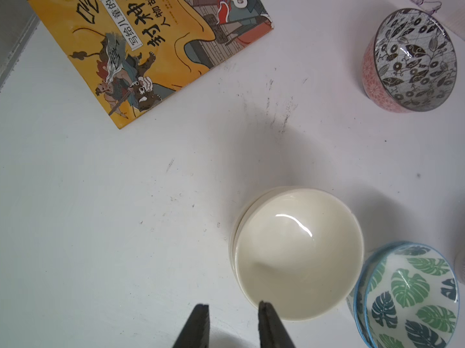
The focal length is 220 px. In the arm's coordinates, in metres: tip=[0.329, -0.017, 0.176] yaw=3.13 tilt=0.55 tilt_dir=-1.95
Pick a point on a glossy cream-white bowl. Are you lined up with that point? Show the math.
Glossy cream-white bowl: at (297, 246)
Spot straight below the gripper: (205, 241)
Offset right in the image: about 0.099 m
Offset up in the image: about -0.002 m
Image right, in the arm's axes = (cos(yaw), sin(yaw)) = (cos(3.13), sin(3.13)) = (-1.000, 0.012)
Image up, in the arm's axes = (-sin(yaw), cos(yaw)) = (-0.012, -1.000)
Move = offset right * image right + offset up * image up = 0.099 * (-1.000, 0.012) + (-0.002) * (-0.012, -1.000) = (-0.099, 0.003) m
New position = tip + move = (0.329, -0.017) + (-0.099, 0.003) = (0.230, -0.014) m
Distance to move = sqrt((-0.099)^2 + 0.003^2) = 0.099 m
Lined up (within 0.02 m)? 0.099 >= 0.02, so no
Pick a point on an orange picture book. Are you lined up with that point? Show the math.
Orange picture book: at (140, 47)
Spot straight below the gripper: (205, 241)
Offset right in the image: about -0.073 m
Offset up in the image: about 0.207 m
Image right, in the arm's axes = (cos(yaw), sin(yaw)) = (cos(3.13), sin(3.13)) = (-1.000, 0.012)
Image up, in the arm's axes = (-sin(yaw), cos(yaw)) = (-0.012, -1.000)
Move = offset right * image right + offset up * image up = -0.073 * (-1.000, 0.012) + 0.207 * (-0.012, -1.000) = (0.071, -0.208) m
New position = tip + move = (0.329, -0.017) + (0.071, -0.208) = (0.400, -0.225) m
Distance to move = sqrt(0.071^2 + (-0.208)^2) = 0.220 m
Lined up (within 0.02 m)? 0.220 >= 0.02, so no
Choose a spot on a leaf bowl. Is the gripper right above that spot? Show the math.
Leaf bowl: at (411, 304)
Spot straight below the gripper: (205, 241)
Offset right in the image: about 0.249 m
Offset up in the image: about -0.074 m
Image right, in the arm's axes = (cos(yaw), sin(yaw)) = (cos(3.13), sin(3.13)) = (-1.000, 0.012)
Image up, in the arm's axes = (-sin(yaw), cos(yaw)) = (-0.012, -1.000)
Move = offset right * image right + offset up * image up = 0.249 * (-1.000, 0.012) + (-0.074) * (-0.012, -1.000) = (-0.248, 0.077) m
New position = tip + move = (0.329, -0.017) + (-0.248, 0.077) = (0.081, 0.060) m
Distance to move = sqrt((-0.248)^2 + 0.077^2) = 0.260 m
Lined up (within 0.02 m)? 0.260 >= 0.02, so no
